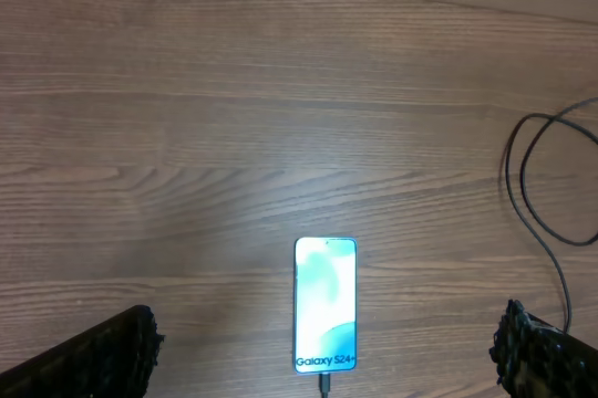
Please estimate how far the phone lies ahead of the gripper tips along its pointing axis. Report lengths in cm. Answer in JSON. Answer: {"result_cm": 26.2}
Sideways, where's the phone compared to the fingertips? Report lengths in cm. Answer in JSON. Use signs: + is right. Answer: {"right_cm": -0.7}
